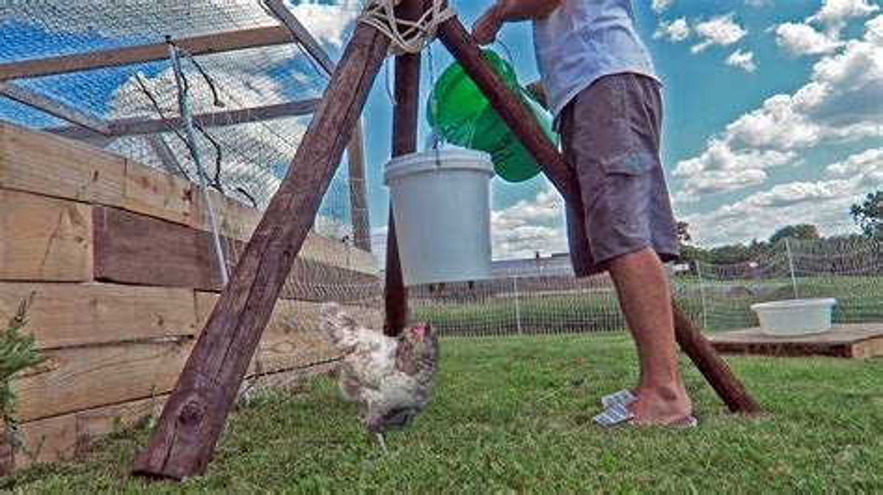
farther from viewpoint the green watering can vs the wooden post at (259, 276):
green watering can
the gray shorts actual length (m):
0.48
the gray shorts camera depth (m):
2.58
